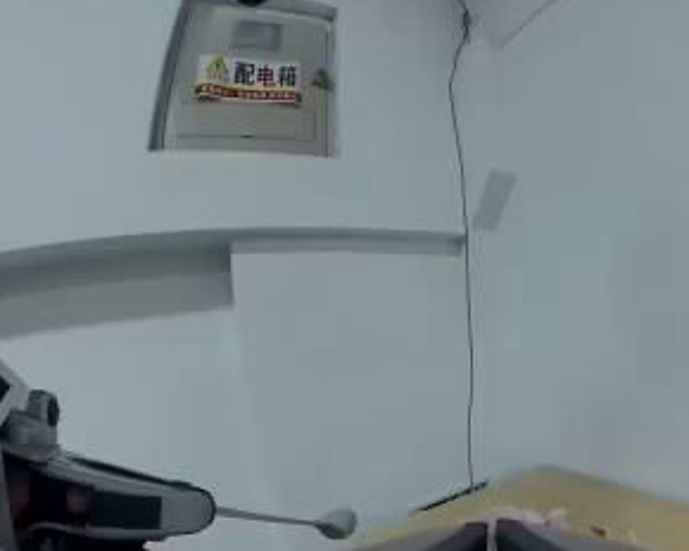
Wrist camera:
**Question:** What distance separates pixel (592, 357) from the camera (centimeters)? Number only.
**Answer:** 73.6

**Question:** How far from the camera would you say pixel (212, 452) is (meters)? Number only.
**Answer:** 0.909

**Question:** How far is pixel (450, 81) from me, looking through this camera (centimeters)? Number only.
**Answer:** 116.1

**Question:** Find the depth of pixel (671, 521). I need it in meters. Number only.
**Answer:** 0.396

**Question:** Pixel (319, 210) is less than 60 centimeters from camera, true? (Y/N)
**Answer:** N

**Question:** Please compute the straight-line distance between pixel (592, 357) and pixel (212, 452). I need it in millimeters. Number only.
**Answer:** 1025

